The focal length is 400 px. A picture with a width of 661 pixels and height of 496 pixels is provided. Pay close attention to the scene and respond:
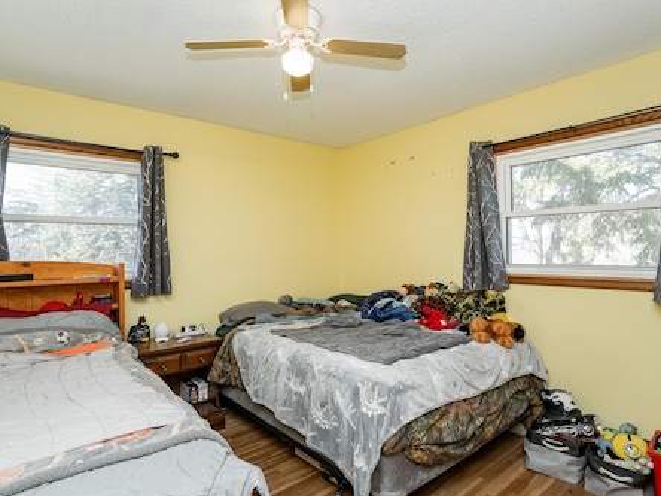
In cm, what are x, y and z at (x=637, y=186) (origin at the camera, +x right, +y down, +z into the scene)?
(194, -39, 248)

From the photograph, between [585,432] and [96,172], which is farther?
[96,172]

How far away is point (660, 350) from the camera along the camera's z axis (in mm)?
2339

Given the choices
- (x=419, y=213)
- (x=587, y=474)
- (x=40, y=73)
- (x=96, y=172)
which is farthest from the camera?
(x=419, y=213)

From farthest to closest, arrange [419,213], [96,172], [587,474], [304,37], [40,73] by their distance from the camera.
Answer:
[419,213]
[96,172]
[40,73]
[587,474]
[304,37]

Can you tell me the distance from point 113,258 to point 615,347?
12.0 ft

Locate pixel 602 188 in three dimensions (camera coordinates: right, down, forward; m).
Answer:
(1.82, -0.40, 2.63)

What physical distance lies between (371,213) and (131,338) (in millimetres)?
2527

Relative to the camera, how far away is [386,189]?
4043 millimetres

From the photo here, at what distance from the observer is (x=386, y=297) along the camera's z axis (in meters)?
3.47

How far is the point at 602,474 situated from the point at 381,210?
2.71 meters

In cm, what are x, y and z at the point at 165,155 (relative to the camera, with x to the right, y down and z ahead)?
(-139, -78, 334)

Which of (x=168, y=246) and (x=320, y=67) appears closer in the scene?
(x=320, y=67)

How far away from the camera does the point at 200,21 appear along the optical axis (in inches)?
79.4

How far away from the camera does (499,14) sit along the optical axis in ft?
6.49

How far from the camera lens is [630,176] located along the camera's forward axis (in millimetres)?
2515

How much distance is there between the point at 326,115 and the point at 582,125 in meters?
1.94

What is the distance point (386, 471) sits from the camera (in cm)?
188

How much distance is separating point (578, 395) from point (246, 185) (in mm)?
3196

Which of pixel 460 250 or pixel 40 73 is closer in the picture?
pixel 40 73

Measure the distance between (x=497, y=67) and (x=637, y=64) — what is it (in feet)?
2.70

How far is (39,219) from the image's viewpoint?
287 cm

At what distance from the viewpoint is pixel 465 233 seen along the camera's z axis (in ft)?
10.6
